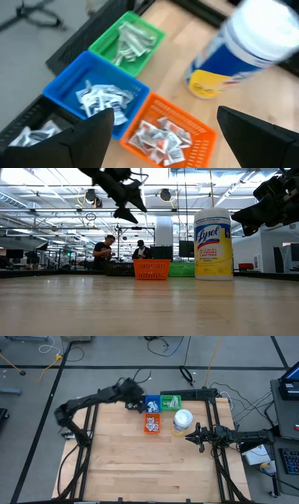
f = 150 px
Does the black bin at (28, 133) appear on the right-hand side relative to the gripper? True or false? false
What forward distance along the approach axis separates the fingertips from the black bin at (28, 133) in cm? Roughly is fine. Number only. 10
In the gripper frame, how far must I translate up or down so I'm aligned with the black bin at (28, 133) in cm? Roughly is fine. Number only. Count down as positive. 9
